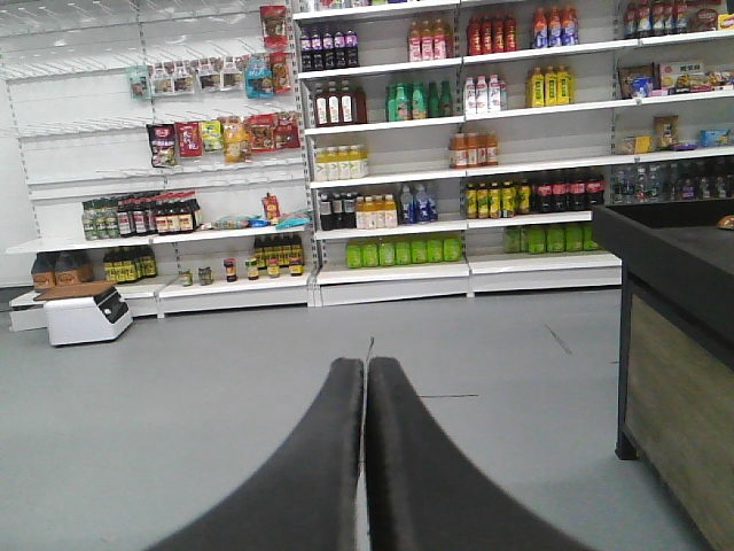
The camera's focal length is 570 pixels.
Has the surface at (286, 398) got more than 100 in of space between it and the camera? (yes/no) no
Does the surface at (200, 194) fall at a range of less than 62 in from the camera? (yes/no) no
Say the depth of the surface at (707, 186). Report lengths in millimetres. about 3095 mm
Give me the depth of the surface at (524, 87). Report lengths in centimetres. about 328.2 cm
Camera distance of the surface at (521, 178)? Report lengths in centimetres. about 334.8 cm
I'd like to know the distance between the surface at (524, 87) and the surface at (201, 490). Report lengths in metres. about 2.709 m
